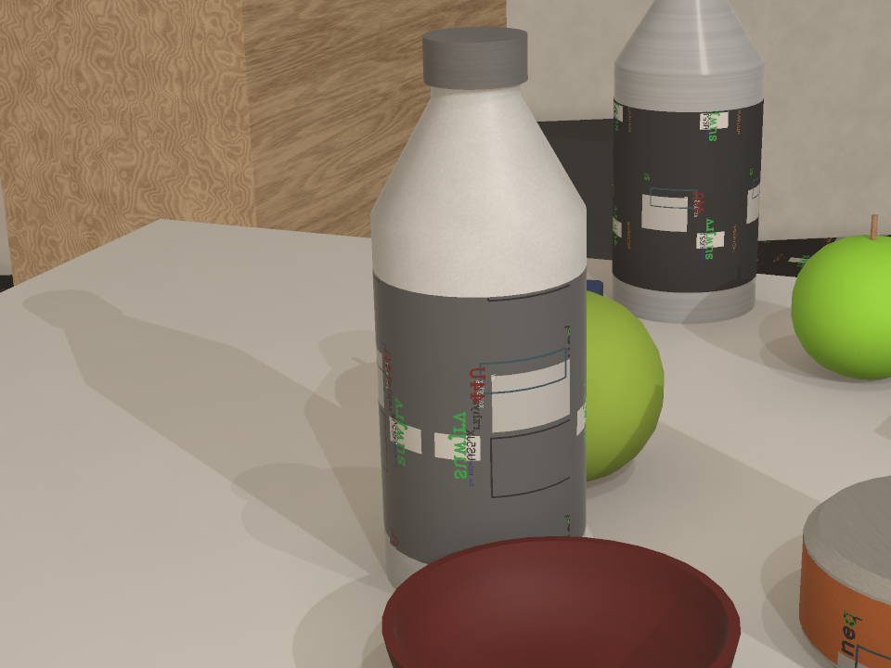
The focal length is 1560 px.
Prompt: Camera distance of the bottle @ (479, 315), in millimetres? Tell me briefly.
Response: The camera is separated from the bottle @ (479, 315) by 438 millimetres.

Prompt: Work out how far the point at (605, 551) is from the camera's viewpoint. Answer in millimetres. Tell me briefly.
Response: The point at (605, 551) is at a depth of 453 millimetres.

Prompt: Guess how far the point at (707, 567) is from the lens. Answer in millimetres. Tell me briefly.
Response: The depth at the point at (707, 567) is 495 millimetres.

